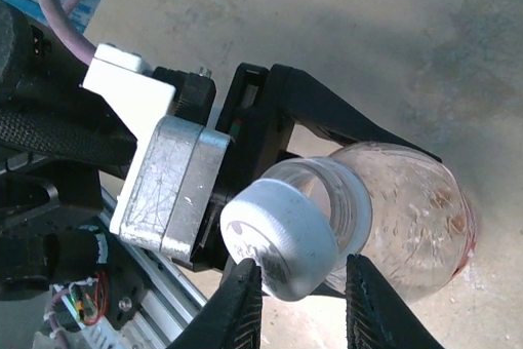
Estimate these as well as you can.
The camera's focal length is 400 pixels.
Counting only the direction the gripper points, the white cap at column 271, row 224 is ahead of the jaw tips by 0.5 cm.
The lateral and vertical move bringing the gripper in line with the white cap at column 271, row 224 is 0.8 cm left and 1.2 cm up.
